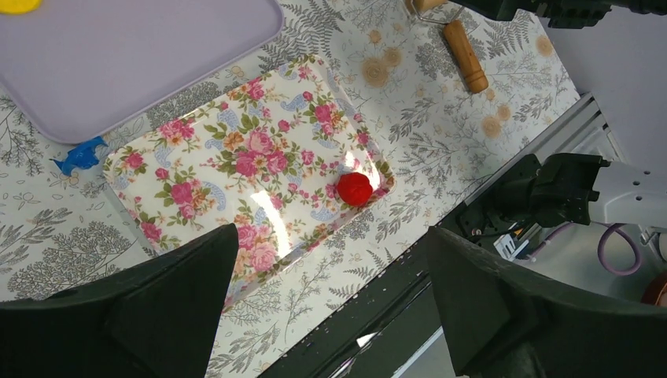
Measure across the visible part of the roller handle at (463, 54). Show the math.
Actual size: about 11.5 cm
Endpoints: (450, 23), (480, 91)
Size in the image = sqrt((480 - 450)^2 + (91 - 23)^2) = 74 px
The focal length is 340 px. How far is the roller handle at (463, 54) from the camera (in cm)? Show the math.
Distance from the camera = focal length * actual size / size in the image = 340 * 11.5 / 74 = 52.8 cm
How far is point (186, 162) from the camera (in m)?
0.39
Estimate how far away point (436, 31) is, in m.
0.54
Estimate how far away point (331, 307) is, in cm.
43.6
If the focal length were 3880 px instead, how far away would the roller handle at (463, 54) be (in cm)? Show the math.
Distance from the camera = focal length * actual size / size in the image = 3880 * 11.5 / 74 = 603.0 cm
